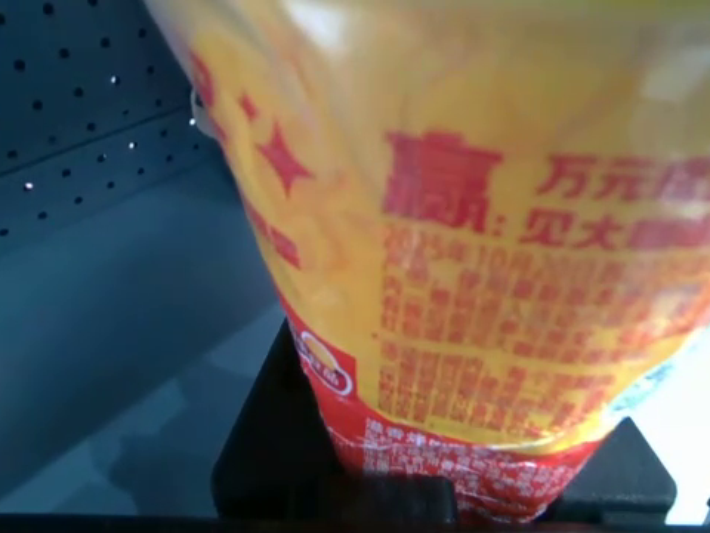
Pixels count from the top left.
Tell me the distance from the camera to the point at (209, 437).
Somewhere near 0.279 metres.
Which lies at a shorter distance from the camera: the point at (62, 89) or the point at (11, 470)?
The point at (11, 470) is closer to the camera.
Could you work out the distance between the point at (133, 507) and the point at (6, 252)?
~0.206 metres
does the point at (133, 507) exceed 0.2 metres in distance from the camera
yes
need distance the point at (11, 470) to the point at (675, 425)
0.497 metres or so.
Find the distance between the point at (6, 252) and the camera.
Approximately 0.344 metres.
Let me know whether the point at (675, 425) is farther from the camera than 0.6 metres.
no
